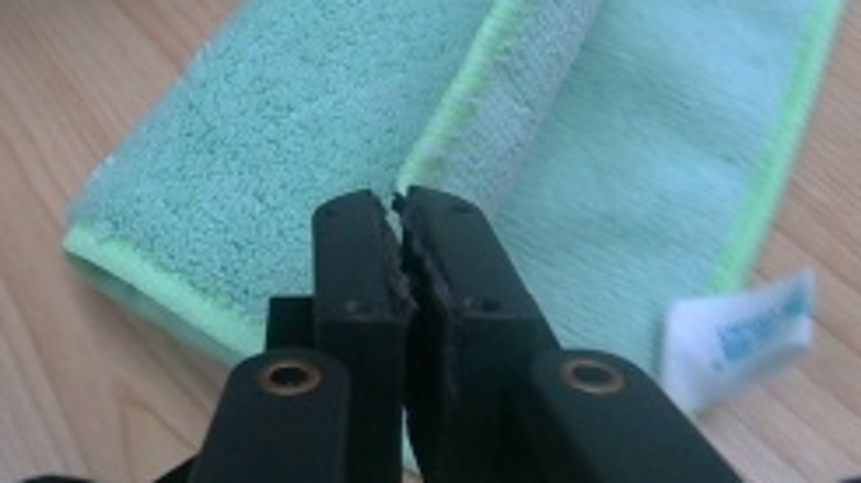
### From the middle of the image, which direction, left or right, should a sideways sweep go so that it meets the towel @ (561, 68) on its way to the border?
Right

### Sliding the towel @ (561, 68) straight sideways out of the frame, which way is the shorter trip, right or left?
Right

